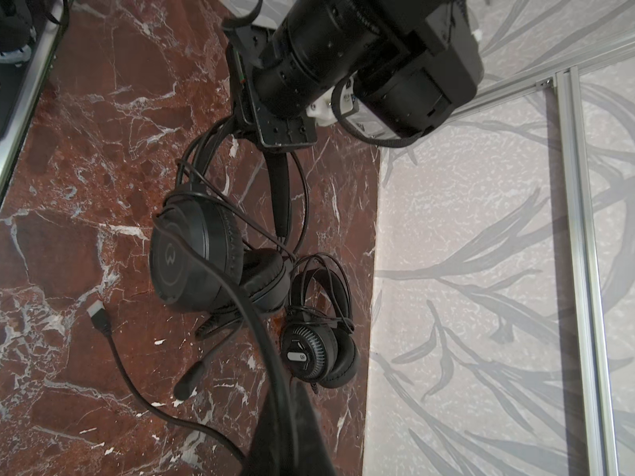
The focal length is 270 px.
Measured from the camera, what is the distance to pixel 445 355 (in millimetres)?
644

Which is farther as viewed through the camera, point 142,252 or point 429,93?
point 142,252

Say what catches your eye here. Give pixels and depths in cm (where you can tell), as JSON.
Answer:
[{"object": "headband", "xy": [280, 194]}, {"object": "plug", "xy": [98, 315], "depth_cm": 28.0}]

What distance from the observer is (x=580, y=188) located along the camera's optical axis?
0.546 metres

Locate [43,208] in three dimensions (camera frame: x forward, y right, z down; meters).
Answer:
(0.249, -0.292, -0.029)

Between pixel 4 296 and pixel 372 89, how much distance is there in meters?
0.376

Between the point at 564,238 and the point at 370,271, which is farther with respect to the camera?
the point at 370,271

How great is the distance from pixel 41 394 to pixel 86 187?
0.210 metres

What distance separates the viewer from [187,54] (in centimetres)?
38.8

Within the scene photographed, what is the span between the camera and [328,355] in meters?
0.428

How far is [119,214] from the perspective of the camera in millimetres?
303

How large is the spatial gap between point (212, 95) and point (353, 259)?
45.8 cm

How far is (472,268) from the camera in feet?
2.144

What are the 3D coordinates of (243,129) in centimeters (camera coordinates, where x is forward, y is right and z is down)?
(25.7, -7.5, -10.0)

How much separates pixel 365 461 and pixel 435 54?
0.791 m

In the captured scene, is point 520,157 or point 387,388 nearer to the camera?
point 520,157

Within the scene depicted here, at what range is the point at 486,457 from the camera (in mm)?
561

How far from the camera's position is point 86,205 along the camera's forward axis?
279mm
